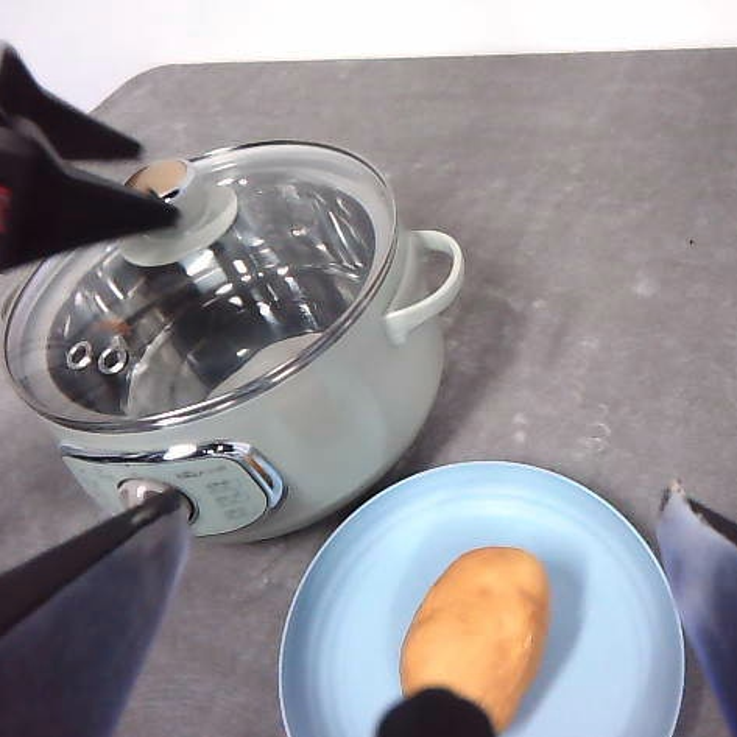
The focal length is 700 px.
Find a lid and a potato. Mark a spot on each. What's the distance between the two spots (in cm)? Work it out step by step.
Lid: pixel (167, 326), depth ≈ 47.4 cm
Potato: pixel (476, 638), depth ≈ 31.1 cm
Offset in the image plane ≈ 24.5 cm
Depth offset = 47.4 − 31.1 = 16.3 cm
Total distance = √(offset in the image plane² + depth offset²) = √(24.5² + 16.3²) = 29.4 cm
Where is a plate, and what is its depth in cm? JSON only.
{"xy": [606, 686], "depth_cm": 7.0}
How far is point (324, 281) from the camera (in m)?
0.490
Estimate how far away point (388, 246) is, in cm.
38.3
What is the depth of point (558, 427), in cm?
44.6
